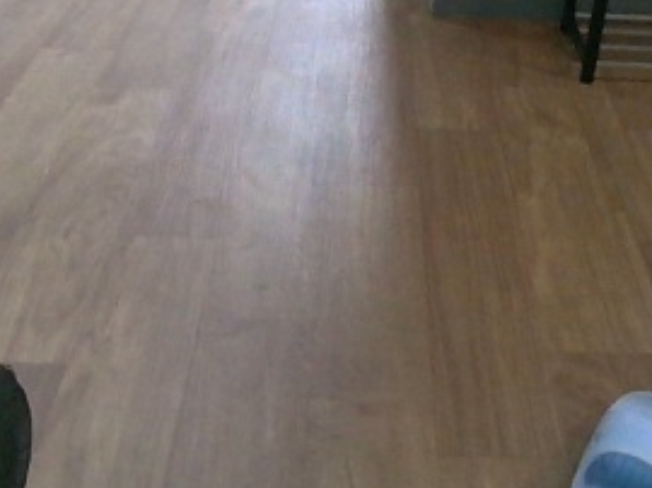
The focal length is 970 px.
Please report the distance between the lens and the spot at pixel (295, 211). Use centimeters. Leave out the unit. 101.6
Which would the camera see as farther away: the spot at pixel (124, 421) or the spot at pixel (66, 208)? spot at pixel (66, 208)
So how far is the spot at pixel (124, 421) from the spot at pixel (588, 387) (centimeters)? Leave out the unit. 38.0
